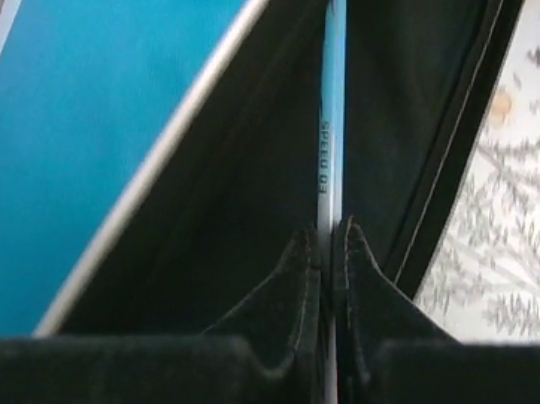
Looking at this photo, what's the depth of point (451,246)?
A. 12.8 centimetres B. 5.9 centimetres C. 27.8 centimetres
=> C. 27.8 centimetres
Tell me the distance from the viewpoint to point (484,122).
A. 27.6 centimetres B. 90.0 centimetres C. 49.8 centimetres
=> A. 27.6 centimetres
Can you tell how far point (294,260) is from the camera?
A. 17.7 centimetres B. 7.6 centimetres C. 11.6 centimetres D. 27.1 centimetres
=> C. 11.6 centimetres
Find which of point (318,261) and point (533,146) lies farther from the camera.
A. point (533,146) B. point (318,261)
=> A. point (533,146)
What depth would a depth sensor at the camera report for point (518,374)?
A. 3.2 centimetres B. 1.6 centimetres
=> A. 3.2 centimetres
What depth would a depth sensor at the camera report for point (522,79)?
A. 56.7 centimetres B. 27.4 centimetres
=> B. 27.4 centimetres
